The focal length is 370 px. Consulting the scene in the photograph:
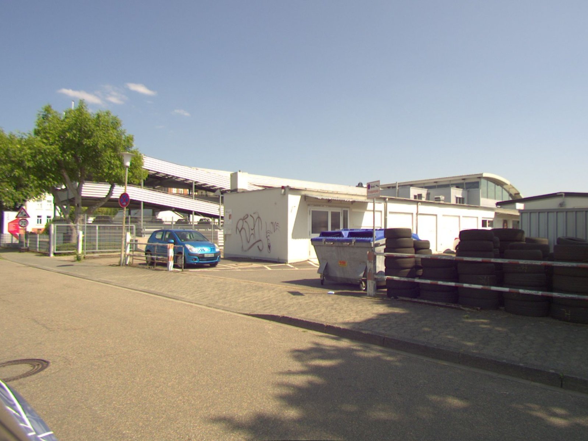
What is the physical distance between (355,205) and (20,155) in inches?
827

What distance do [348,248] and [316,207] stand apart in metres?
8.24

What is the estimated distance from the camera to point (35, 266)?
17.3m

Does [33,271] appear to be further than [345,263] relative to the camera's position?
Yes

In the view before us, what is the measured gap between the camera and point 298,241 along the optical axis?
53.0 feet

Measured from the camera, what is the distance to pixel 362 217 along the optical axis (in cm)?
1889

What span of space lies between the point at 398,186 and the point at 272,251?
56164 mm

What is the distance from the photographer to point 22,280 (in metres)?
12.0

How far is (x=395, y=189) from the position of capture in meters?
57.3

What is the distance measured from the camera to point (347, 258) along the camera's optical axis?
883cm

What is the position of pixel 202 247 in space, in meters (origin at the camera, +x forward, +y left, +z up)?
(13.94, 3.42, -0.97)

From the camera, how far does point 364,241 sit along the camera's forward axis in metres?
8.26

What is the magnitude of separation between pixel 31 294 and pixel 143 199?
27208 mm

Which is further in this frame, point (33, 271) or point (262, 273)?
point (33, 271)

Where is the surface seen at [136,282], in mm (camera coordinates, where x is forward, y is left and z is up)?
(11077, 4678, -1797)

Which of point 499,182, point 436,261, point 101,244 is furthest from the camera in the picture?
point 499,182

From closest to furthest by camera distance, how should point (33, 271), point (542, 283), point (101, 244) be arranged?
1. point (542, 283)
2. point (33, 271)
3. point (101, 244)

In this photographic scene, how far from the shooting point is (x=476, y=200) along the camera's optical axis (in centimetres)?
5771

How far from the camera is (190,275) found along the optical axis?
11.8 meters

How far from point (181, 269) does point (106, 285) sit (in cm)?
300

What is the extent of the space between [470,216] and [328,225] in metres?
13.9

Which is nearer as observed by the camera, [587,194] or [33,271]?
[33,271]

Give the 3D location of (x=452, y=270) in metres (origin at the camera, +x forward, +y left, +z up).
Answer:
(6.87, -3.03, -0.92)
